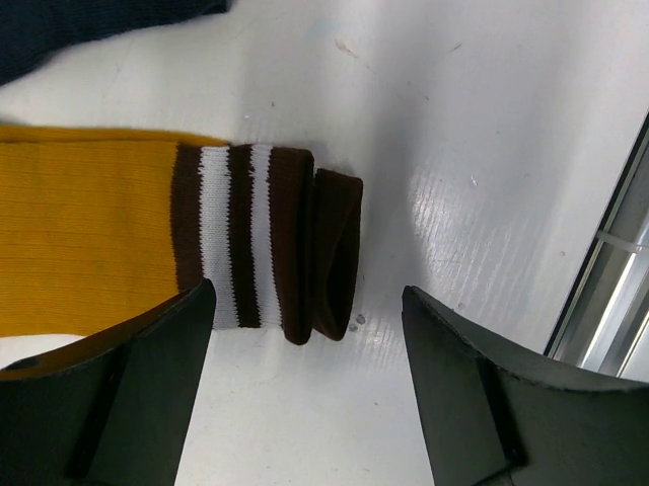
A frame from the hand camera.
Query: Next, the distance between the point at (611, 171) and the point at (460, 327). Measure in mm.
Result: 105mm
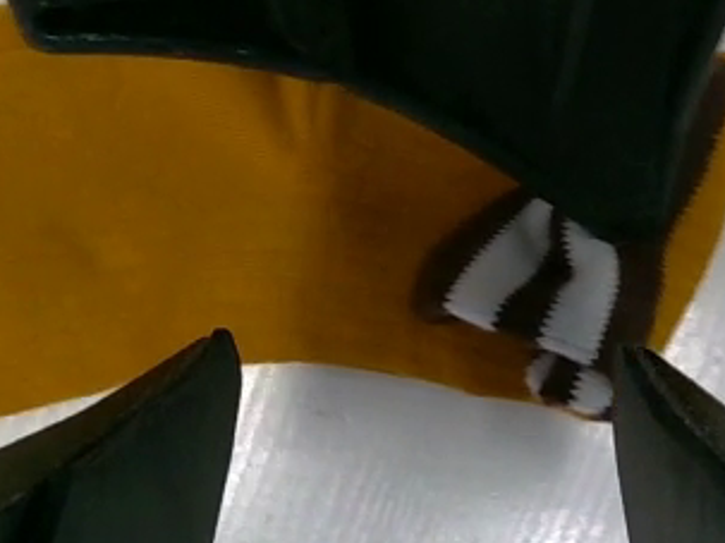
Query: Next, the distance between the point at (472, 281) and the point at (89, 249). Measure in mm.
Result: 86mm
